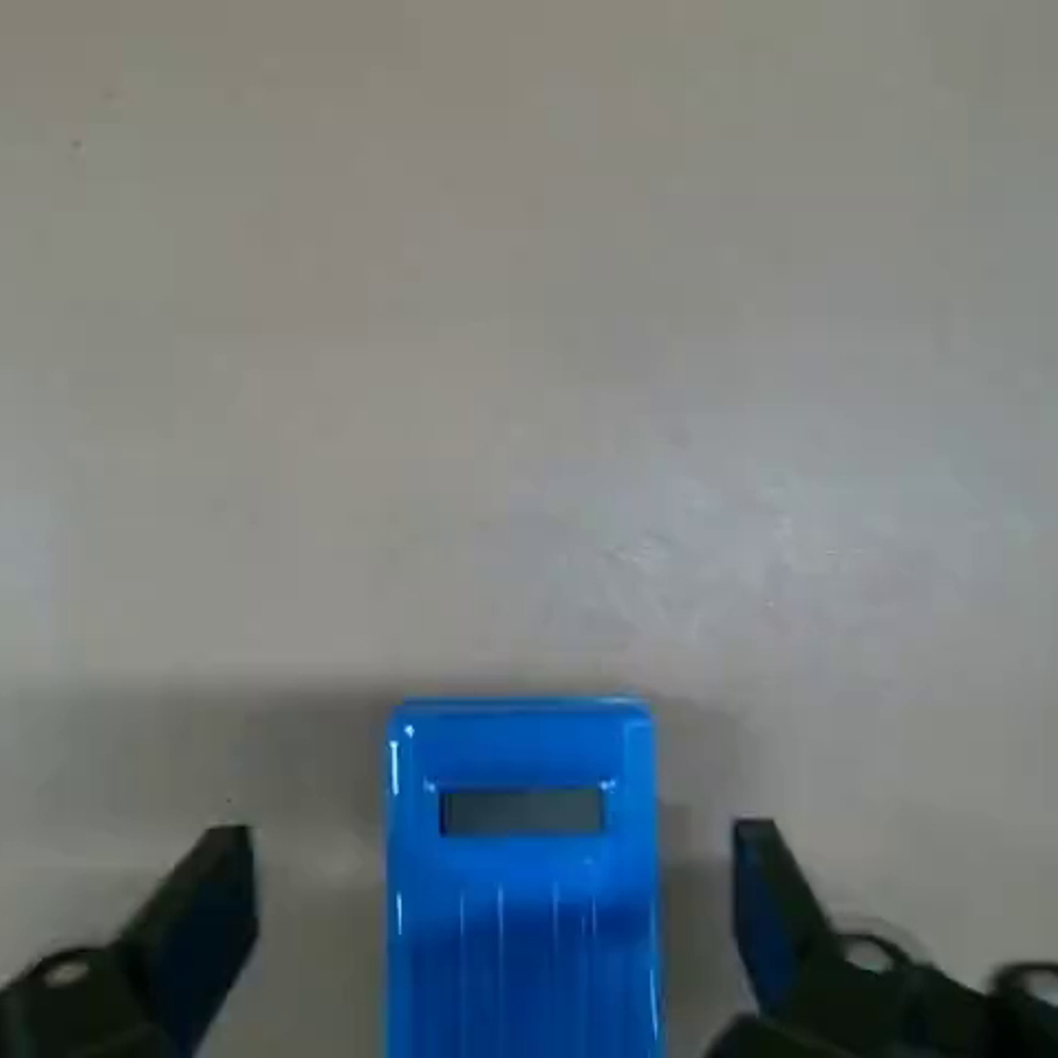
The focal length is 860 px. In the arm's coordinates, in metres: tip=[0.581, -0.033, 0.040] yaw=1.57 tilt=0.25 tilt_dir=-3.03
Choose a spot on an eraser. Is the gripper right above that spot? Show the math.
Eraser: at (525, 882)
Where the gripper would land: (500, 831)
Gap right in the picture ~ 0.005 m
Gap up in the picture ~ -0.008 m
Picture right, in the arm's axes = (cos(yaw), sin(yaw)) = (cos(1.57), sin(1.57)) = (0.001, 1.000)
Picture up, in the arm's axes = (-sin(yaw), cos(yaw)) = (-1.000, 0.001)
Move = gap right * picture right + gap up * picture up = 0.005 * (0.001, 1.000) + (-0.008) * (-1.000, 0.001) = (0.008, 0.005) m
New position = tip + move = (0.581, -0.033) + (0.008, 0.005) = (0.589, -0.028) m
Distance to move = sqrt(0.008**2 + 0.005**2) = 0.009 m
Lined up (within 0.02 m)? 0.009 < 0.02, so yes
